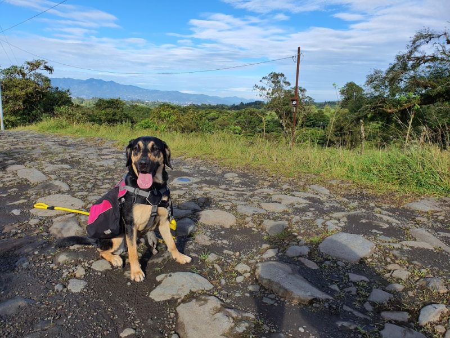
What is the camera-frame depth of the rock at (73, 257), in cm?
298.4
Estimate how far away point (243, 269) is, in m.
2.889
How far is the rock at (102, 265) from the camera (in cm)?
288.9
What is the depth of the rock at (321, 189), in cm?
552.7
